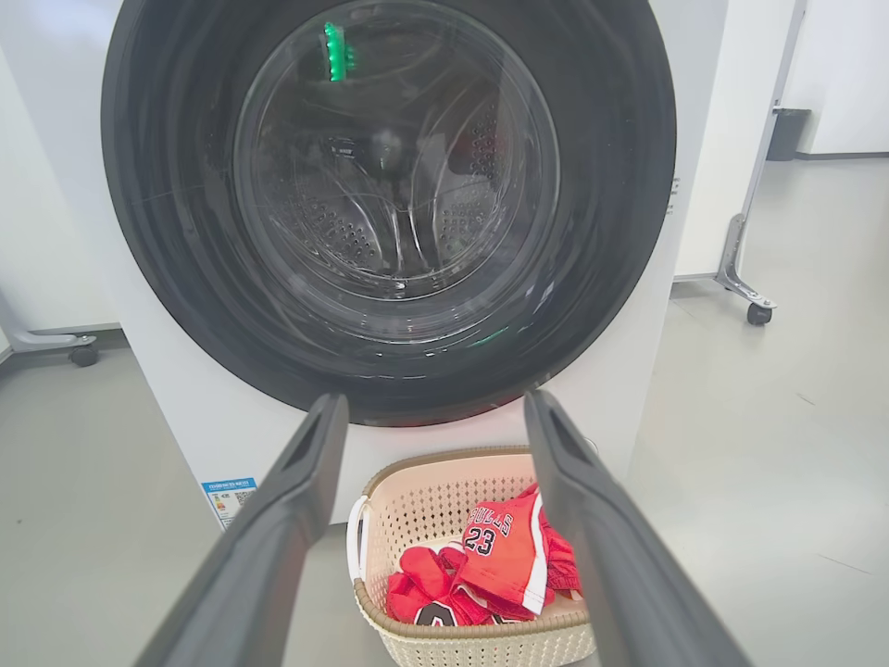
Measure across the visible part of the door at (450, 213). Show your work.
True span ≈ 46.9 cm
Opposite edges: (117, 213), (665, 213)
Apparent span = 665 - 117 = 548 px
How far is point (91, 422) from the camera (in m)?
0.844
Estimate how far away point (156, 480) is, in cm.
71.6
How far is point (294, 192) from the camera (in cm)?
43.0
